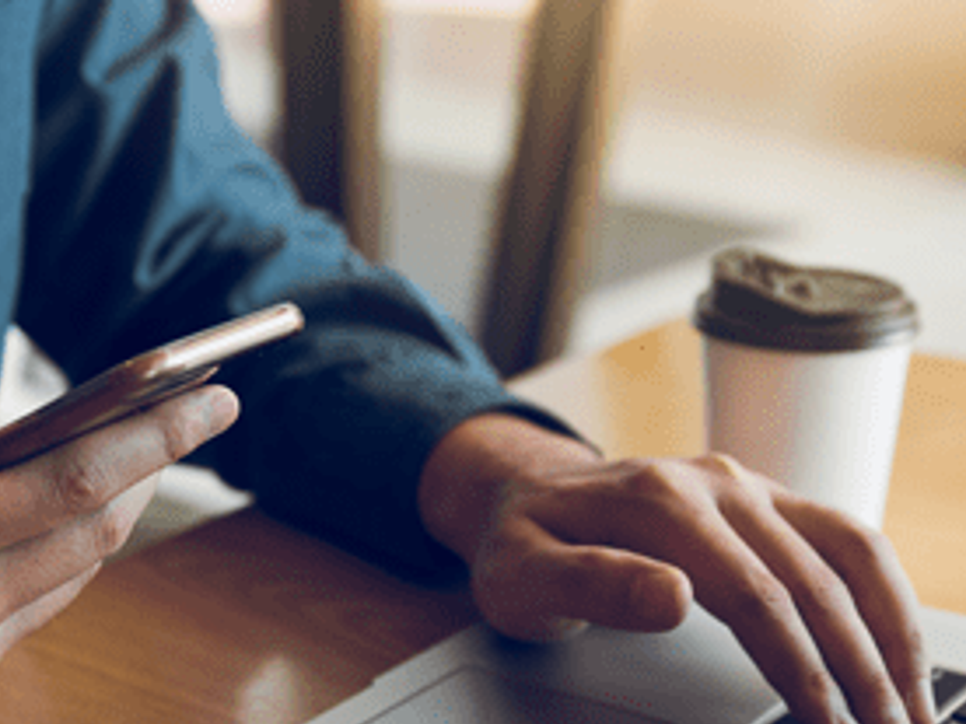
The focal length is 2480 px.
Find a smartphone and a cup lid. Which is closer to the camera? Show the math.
Smartphone: at (124, 393), depth: about 63.4 cm
Cup lid: at (803, 306), depth: about 87.6 cm
Compare the depths: 63.4 < 87.6
Closer: smartphone
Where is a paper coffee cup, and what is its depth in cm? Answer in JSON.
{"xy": [806, 375], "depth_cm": 88.8}
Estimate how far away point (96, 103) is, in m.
1.12
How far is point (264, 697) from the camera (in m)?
0.83
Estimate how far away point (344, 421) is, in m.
0.99
